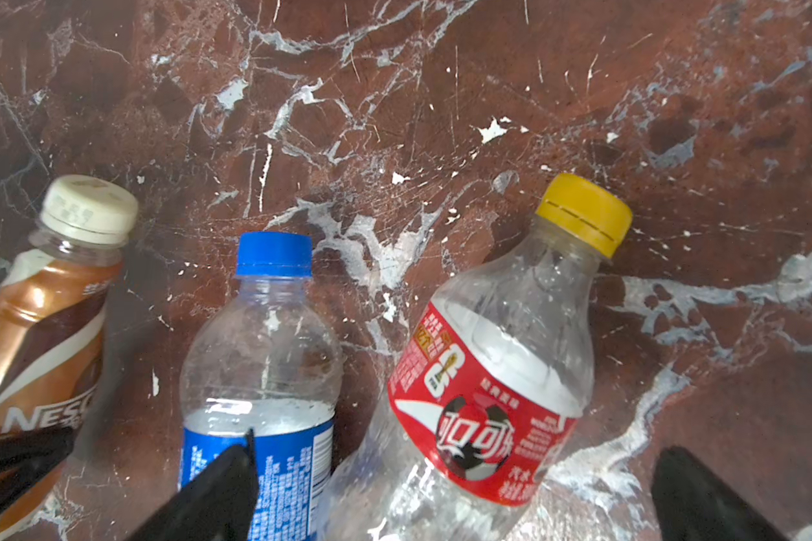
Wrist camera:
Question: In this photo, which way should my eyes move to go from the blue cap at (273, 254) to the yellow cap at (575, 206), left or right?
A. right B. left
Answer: A

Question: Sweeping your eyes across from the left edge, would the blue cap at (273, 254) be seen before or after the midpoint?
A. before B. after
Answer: A

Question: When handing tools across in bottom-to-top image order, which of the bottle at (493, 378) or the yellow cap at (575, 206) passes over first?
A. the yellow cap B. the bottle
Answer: B

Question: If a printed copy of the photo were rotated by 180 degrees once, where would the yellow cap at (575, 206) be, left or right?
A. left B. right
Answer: A

